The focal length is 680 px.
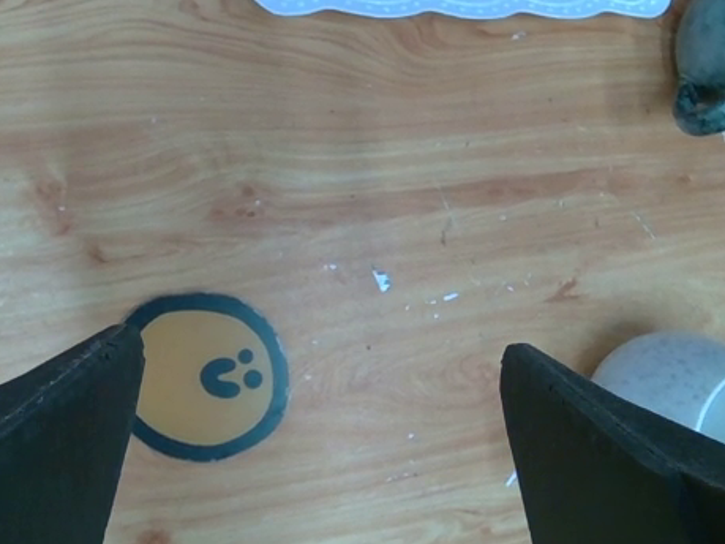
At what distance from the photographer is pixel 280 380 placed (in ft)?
1.136

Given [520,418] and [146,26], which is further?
[146,26]

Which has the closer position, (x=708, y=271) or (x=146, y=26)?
(x=146, y=26)

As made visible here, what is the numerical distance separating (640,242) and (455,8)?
0.185 m

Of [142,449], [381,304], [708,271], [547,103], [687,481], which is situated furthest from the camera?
[708,271]

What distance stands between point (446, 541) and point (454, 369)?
0.097 metres

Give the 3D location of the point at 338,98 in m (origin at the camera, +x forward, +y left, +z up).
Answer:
(0.352, 0.013, 0.089)

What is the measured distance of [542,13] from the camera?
1.204ft

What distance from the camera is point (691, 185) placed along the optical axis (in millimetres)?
438

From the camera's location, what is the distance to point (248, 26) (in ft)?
1.093

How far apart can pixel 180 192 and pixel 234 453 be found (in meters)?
0.132

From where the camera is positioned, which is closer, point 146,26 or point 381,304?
point 146,26

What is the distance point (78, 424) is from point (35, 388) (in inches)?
0.40

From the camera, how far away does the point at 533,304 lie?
400mm

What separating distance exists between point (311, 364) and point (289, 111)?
0.130 meters

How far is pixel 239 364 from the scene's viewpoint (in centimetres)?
33.8

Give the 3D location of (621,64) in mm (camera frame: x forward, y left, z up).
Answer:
(415, -154, 125)

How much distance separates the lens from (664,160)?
43.0 centimetres

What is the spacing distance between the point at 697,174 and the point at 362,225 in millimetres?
229

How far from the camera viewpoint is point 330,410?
1.174 feet

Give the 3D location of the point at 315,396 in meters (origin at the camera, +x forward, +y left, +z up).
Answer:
(0.354, 0.025, -0.064)

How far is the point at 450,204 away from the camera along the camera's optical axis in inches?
14.87

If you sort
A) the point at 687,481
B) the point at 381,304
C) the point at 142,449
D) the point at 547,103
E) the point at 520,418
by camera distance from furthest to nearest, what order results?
the point at 547,103 > the point at 381,304 > the point at 142,449 > the point at 520,418 > the point at 687,481
